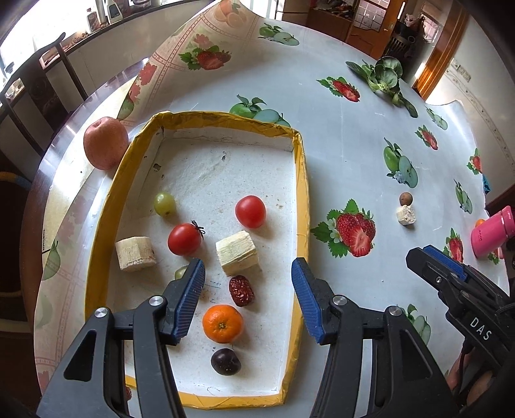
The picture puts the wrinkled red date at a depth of 6.5 in.
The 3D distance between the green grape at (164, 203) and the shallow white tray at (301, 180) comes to 5.7 in.
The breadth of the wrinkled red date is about 0.8 in.
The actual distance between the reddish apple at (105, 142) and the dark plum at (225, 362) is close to 10.9 in.
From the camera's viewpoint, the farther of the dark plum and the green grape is the green grape.
